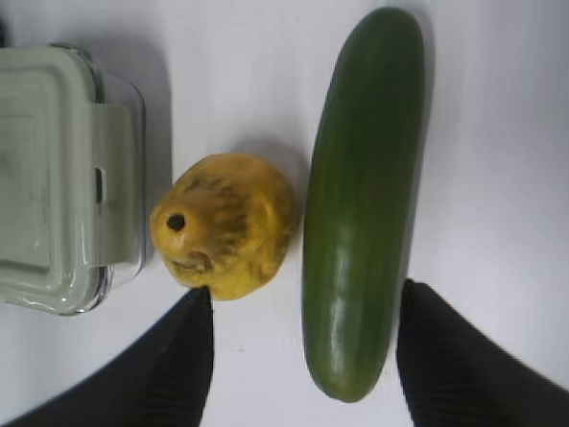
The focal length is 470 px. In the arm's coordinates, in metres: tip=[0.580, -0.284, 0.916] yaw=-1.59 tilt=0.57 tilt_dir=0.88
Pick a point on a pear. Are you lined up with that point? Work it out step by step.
Pear: pixel (225, 225)
Spot straight below the gripper: (397, 253)
Gap right in the image: about -0.061 m
Gap up in the image: about 0.014 m
Image right, in the arm's axes = (cos(yaw), sin(yaw)) = (cos(-1.59), sin(-1.59)) = (-0.019, -1.000)
Image up, in the arm's axes = (-sin(yaw), cos(yaw)) = (1.000, -0.019)
Move = gap right * image right + gap up * image up = -0.061 * (-0.019, -1.000) + 0.014 * (1.000, -0.019) = (0.015, 0.061) m
New position = tip + move = (0.580, -0.284) + (0.015, 0.061) = (0.595, -0.223) m
Length of the move = sqrt(0.015^2 + 0.061^2) = 0.063 m
Lined up (within 0.02 m)? 0.063 >= 0.02, so no
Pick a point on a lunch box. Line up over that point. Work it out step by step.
Lunch box: pixel (58, 173)
Spot straight below the gripper: (397, 253)
Gap right in the image: about -0.165 m
Gap up in the image: about 0.035 m
Image right, in the arm's axes = (cos(yaw), sin(yaw)) = (cos(-1.59), sin(-1.59)) = (-0.019, -1.000)
Image up, in the arm's axes = (-sin(yaw), cos(yaw)) = (1.000, -0.019)
Move = gap right * image right + gap up * image up = -0.165 * (-0.019, -1.000) + 0.035 * (1.000, -0.019) = (0.038, 0.164) m
New position = tip + move = (0.580, -0.284) + (0.038, 0.164) = (0.618, -0.120) m
Length of the move = sqrt(0.038^2 + 0.164^2) = 0.168 m
Lined up already (within 0.02 m)? 0.168 >= 0.02, so no
